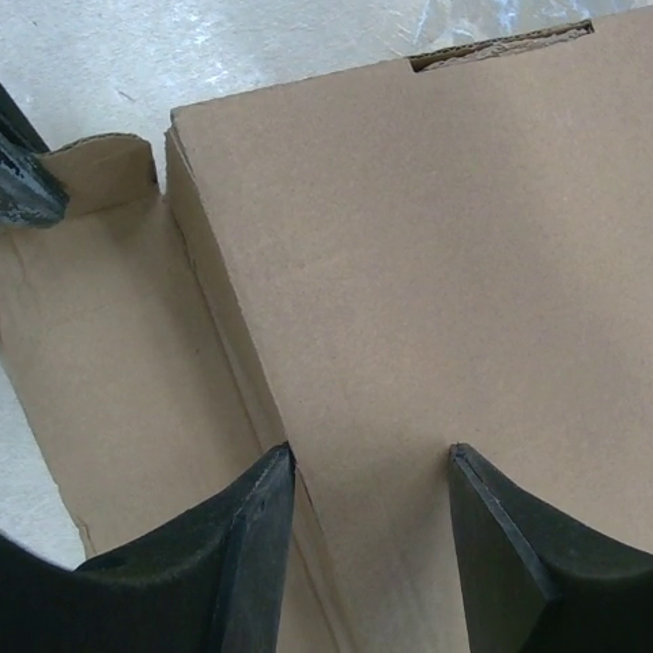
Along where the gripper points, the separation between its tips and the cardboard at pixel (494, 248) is 0.038 m.
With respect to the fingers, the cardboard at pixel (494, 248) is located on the right.
